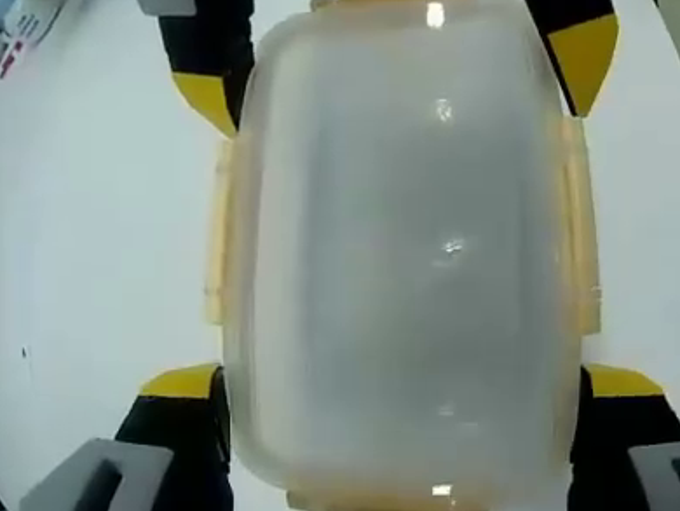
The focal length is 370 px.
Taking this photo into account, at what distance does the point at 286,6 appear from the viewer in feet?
0.711

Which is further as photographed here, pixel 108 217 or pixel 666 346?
pixel 108 217

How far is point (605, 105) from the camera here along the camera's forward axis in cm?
14.2

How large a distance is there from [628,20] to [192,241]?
0.304m

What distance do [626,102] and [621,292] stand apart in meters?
0.102

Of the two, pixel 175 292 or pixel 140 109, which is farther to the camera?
pixel 140 109

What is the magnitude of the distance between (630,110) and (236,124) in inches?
7.57

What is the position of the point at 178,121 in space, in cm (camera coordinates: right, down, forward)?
(-12.0, -8.9, 23.4)

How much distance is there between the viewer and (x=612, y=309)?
13.5cm

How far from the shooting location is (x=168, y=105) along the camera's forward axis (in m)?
0.242

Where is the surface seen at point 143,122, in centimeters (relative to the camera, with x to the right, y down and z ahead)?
(-16.1, -9.5, 25.0)

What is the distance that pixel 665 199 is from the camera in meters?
0.128

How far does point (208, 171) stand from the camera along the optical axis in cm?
21.7

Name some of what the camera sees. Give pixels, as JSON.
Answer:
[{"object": "white bench", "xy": [95, 229]}, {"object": "latches", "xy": [574, 238]}, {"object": "container", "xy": [401, 265]}]

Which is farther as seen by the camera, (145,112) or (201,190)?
(145,112)

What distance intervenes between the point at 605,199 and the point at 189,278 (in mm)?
233

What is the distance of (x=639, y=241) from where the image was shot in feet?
0.436

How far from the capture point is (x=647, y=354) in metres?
0.126
